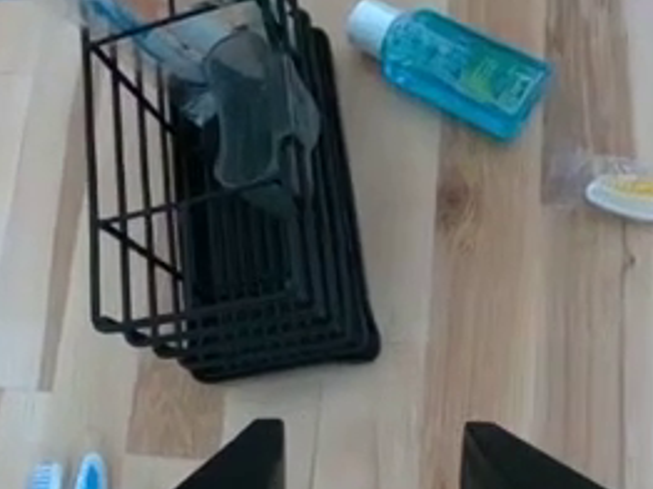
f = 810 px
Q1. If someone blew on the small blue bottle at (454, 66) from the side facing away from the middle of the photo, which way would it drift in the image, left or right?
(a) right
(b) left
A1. b

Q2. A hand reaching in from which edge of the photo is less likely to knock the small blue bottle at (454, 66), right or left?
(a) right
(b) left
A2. b

